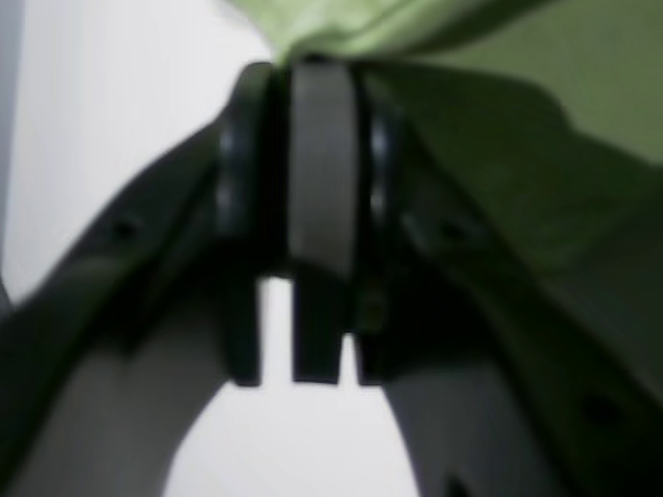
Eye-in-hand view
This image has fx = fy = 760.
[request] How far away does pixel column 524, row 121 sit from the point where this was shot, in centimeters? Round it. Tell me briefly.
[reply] Looking through the camera, pixel column 524, row 121 is about 13 centimeters away.
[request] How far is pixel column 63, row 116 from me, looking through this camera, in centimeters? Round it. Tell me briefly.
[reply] In camera coordinates, pixel column 63, row 116 has a depth of 41 centimeters.
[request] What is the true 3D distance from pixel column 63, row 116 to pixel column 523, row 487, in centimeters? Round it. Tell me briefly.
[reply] The 3D distance between pixel column 63, row 116 and pixel column 523, row 487 comes to 39 centimeters.
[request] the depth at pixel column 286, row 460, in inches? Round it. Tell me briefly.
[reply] The distance from the camera to pixel column 286, row 460 is 11 inches.
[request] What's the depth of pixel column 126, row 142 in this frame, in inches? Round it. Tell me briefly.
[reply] The z-distance from the camera to pixel column 126, row 142 is 14 inches.
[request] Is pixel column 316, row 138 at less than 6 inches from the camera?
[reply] Yep.
